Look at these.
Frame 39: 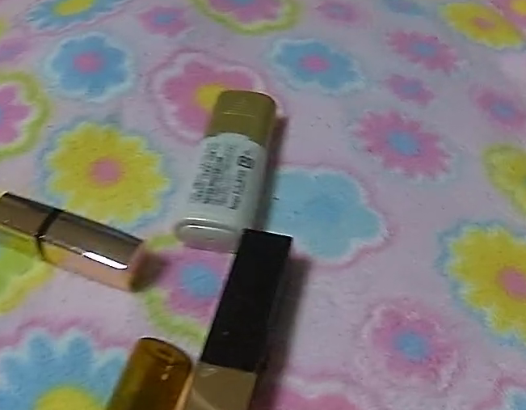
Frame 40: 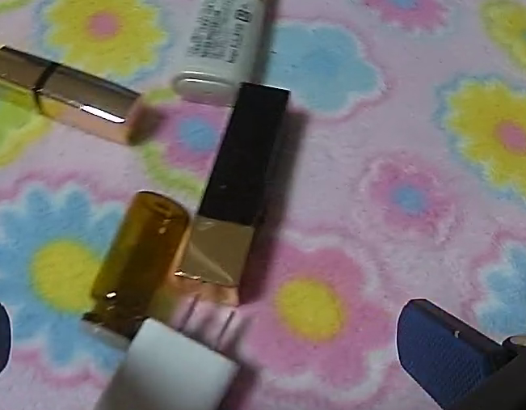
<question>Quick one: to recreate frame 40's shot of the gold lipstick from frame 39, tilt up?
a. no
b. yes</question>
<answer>a</answer>
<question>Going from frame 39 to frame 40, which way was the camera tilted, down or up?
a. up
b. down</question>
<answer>b</answer>
